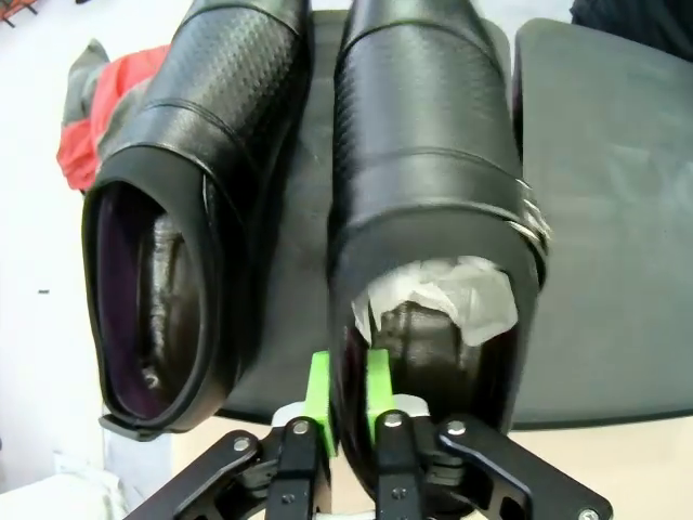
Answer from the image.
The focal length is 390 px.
What depth would a depth sensor at the camera report for the gripped shoe located at (434, 195)? Reply in plain English.
The depth of the gripped shoe located at (434, 195) is 114 millimetres.
Please tell me whether the neighbour shoe located at (183, 218) or the spot at (337, 146) is farther from the camera. Reply in plain English.
Comparing how far the neighbour shoe located at (183, 218) and the spot at (337, 146) are from the camera, the farther is the spot at (337, 146).
The spot at (652, 424): how much farther than the spot at (586, 399)? Reply in plain English.
The additional distance from the camera to the spot at (652, 424), beyond the spot at (586, 399), is 46 millimetres.
